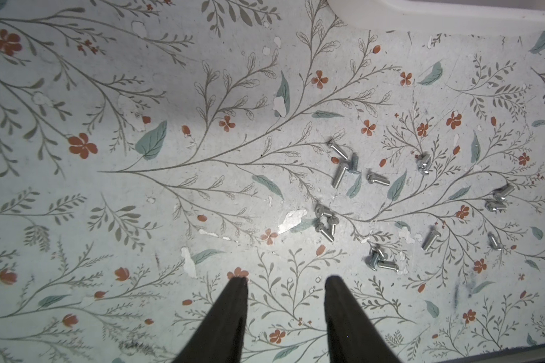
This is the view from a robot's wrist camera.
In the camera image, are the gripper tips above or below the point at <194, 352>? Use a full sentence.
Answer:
In the camera image, the gripper tips are above the point at <194, 352>.
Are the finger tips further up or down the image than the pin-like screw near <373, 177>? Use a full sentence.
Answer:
In the image, the finger tips appear further down.
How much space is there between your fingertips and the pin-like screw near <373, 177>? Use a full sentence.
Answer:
The gap between the jaw tips and the pin-like screw near <373, 177> is about 14.1cm.
